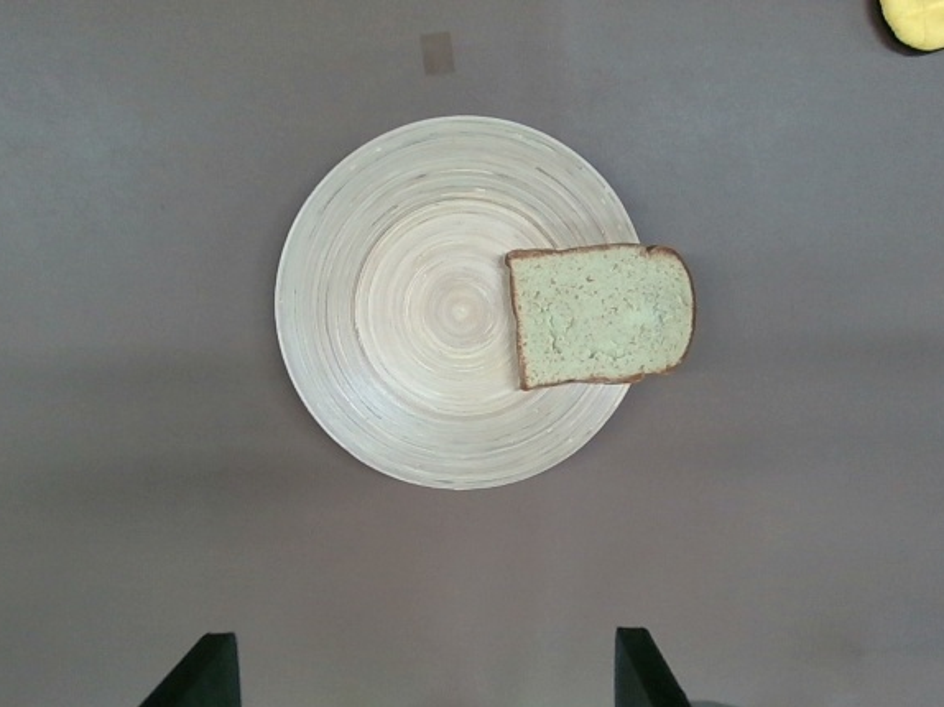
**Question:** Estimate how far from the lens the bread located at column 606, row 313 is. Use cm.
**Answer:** Around 50.5 centimeters.

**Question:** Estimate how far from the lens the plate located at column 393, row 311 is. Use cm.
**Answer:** Around 54.0 centimeters.

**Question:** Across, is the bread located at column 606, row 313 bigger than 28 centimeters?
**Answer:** Nope.

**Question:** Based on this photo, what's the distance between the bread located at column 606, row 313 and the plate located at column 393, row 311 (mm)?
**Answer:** Roughly 176 millimeters in a straight line.

